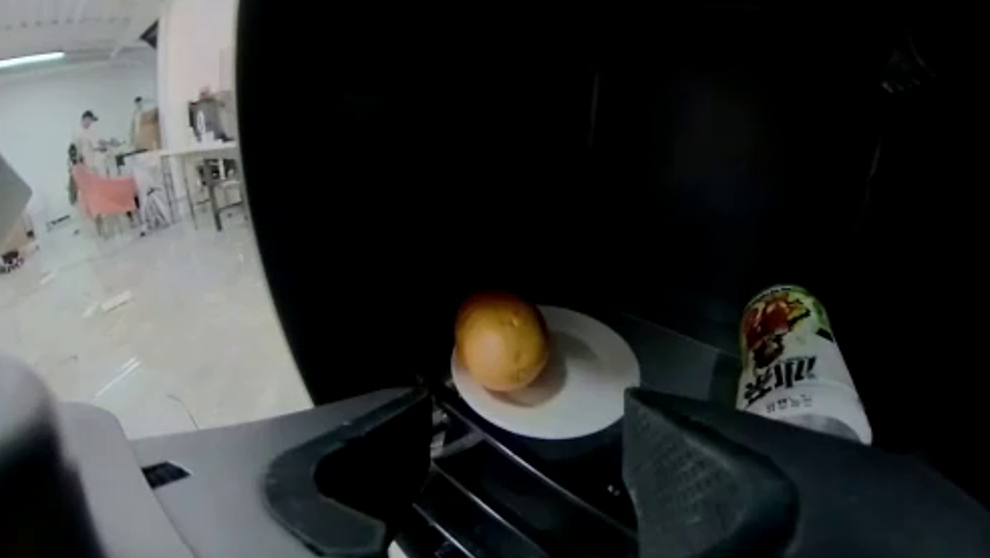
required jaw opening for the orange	0.066 m
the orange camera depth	0.190 m
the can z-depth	0.147 m
